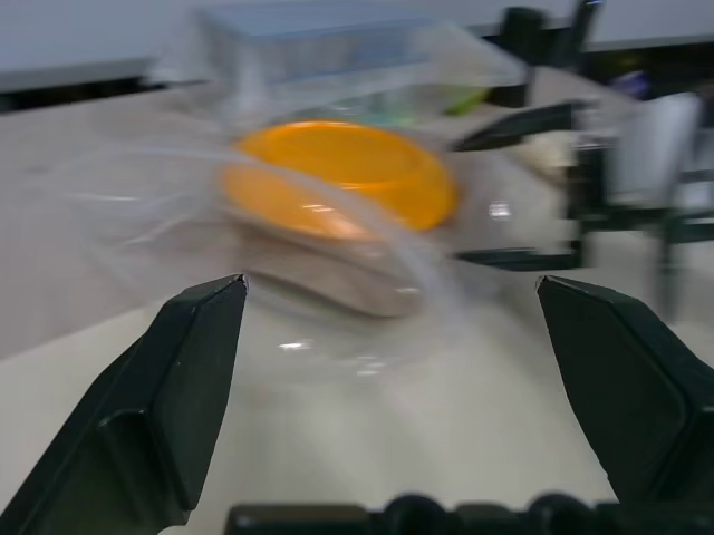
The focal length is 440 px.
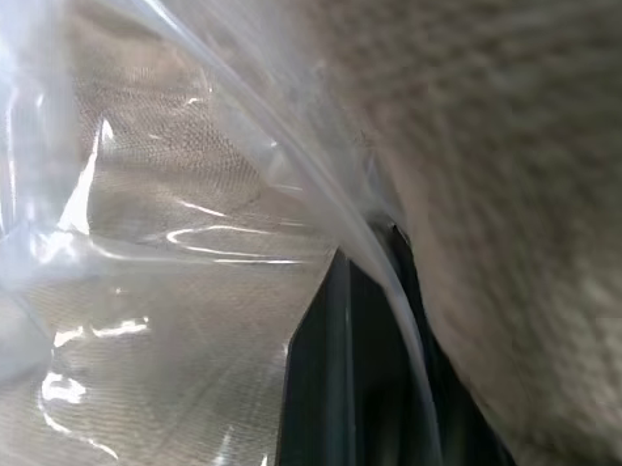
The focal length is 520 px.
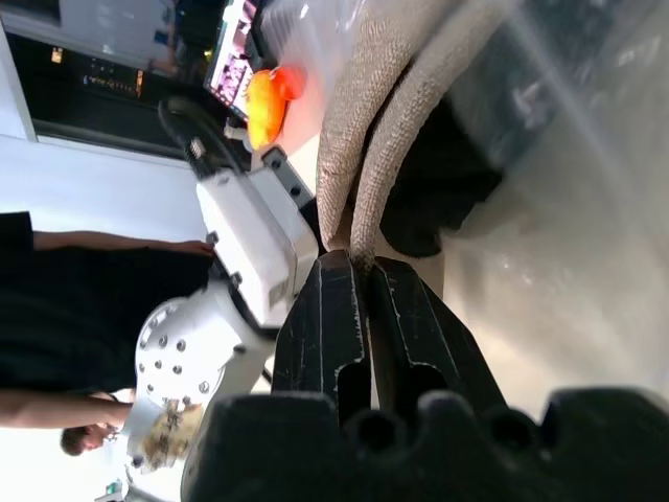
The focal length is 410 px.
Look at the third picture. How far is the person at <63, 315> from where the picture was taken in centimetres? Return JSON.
{"value_cm": 90.4}

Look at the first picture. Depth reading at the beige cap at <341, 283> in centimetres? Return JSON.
{"value_cm": 27.0}

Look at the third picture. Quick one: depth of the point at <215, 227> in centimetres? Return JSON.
{"value_cm": 15.8}

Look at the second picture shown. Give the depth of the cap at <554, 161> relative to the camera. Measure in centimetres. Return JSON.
{"value_cm": 6.1}

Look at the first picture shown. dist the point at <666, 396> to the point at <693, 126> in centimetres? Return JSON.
{"value_cm": 19.6}

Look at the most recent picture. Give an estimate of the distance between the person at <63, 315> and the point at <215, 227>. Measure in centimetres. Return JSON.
{"value_cm": 93.7}

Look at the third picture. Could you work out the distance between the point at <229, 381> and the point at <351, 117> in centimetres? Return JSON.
{"value_cm": 14.9}

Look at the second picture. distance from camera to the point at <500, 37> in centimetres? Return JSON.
{"value_cm": 5.8}

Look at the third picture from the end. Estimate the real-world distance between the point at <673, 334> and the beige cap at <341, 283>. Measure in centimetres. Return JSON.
{"value_cm": 21.0}

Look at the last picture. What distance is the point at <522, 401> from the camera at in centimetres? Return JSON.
{"value_cm": 19.5}

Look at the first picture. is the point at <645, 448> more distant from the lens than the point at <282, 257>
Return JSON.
{"value": false}

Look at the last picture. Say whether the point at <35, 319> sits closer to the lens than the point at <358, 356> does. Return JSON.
{"value": false}

